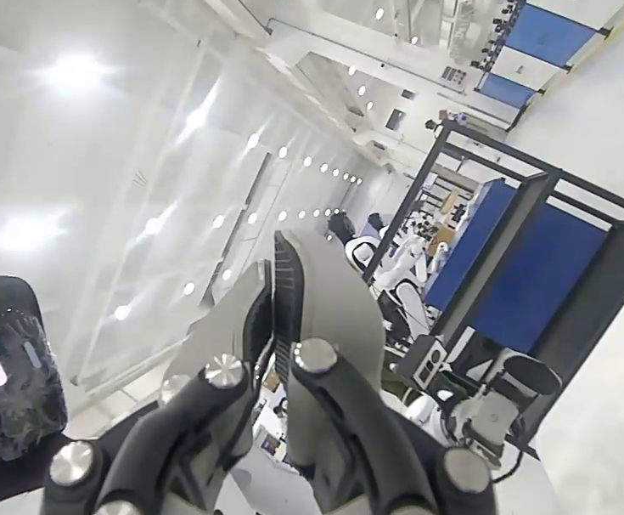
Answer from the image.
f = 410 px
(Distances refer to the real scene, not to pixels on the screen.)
Prompt: How distant is the spot at (610, 304) from the spot at (446, 380)?
Response: 45.4 inches

Prompt: Say how far the spot at (153, 472) is from the spot at (343, 322).
Response: 2.2 inches

Prompt: Check if the spot at (610, 304) is closer to camera than the spot at (446, 380). Return a boolean.
Response: false

